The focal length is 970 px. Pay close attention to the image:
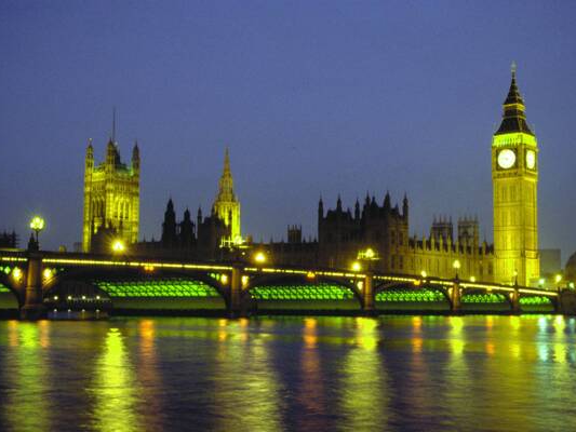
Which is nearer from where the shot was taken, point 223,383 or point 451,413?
point 451,413

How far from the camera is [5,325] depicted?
64869mm

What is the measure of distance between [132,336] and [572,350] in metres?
23.1

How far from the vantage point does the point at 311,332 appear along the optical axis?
6308cm

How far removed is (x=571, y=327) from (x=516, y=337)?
22.9 meters

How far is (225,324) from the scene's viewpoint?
76.4 metres

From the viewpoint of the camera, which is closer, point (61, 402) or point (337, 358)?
point (61, 402)

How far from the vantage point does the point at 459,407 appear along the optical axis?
69.2ft

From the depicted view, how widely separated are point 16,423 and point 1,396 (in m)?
4.20

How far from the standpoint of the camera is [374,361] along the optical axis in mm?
34441

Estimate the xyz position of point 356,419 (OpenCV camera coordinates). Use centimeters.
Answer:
(136, 406, 1930)

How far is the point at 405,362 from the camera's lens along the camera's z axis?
111 ft

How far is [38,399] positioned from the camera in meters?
22.0

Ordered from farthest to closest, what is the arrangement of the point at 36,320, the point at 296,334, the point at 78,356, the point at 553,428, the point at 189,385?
the point at 36,320 > the point at 296,334 > the point at 78,356 > the point at 189,385 > the point at 553,428

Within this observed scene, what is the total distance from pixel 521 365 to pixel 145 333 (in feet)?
95.9

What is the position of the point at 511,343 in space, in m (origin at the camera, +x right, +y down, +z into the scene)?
(11.09, 6.35, 47.96)

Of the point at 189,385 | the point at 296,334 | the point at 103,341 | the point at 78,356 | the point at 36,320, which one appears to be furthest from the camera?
the point at 36,320

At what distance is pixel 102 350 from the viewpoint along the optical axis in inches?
1521

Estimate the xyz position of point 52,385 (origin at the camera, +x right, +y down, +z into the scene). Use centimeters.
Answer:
(-604, 434, 2492)

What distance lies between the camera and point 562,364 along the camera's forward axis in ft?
110

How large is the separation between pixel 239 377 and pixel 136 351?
1142 cm

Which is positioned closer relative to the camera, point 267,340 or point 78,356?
point 78,356

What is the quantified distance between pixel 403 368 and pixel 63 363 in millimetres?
11030
